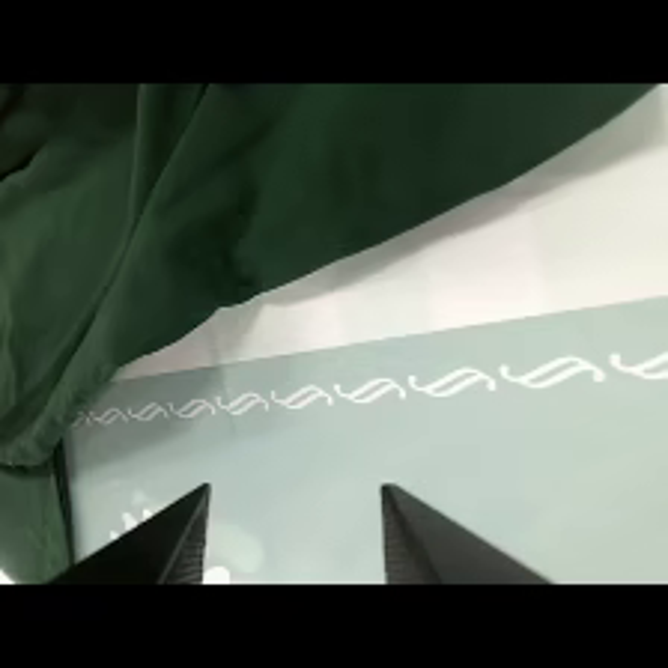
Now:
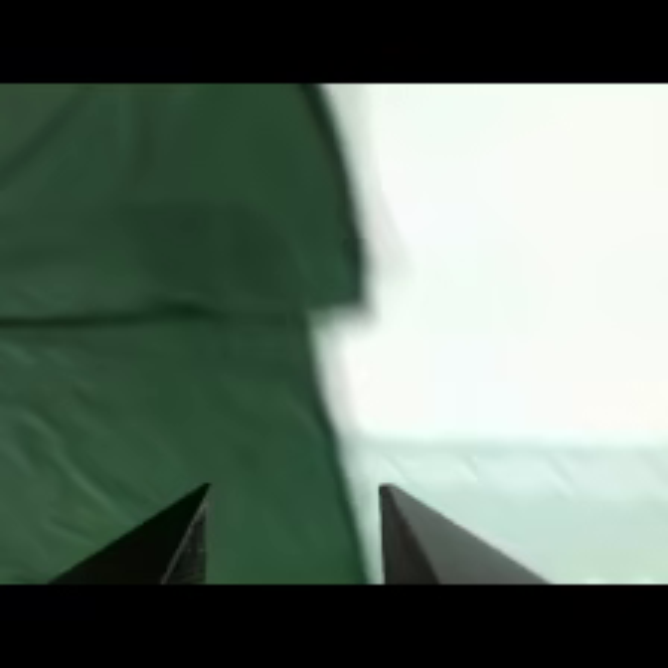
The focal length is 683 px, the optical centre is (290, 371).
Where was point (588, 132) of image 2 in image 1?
out of view
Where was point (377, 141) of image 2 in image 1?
out of view
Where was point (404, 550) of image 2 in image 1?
on the gripper
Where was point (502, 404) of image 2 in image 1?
[636, 272]
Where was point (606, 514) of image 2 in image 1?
out of view
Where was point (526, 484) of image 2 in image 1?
out of view
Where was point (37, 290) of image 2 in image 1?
[95, 216]
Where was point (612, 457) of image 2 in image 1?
out of view
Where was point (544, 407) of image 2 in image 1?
out of view
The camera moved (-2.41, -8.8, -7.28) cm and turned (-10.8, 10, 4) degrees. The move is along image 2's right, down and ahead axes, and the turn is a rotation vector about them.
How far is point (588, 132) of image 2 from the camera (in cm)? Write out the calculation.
Same point in image 1: out of view, so can't triangulate
Depth by eye ≈ 22.2 cm
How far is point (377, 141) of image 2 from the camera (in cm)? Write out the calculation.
Same point in image 1: out of view, so can't triangulate
Depth by eye ≈ 25.5 cm
